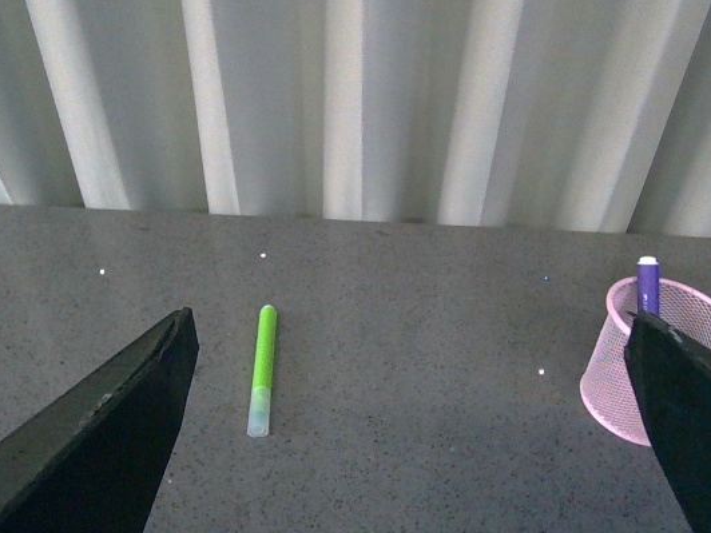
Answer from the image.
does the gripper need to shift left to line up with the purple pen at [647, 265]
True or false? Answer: False
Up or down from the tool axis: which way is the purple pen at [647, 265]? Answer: The gripper should go down.
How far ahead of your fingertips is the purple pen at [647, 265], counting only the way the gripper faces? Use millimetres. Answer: I'd say 254 mm.
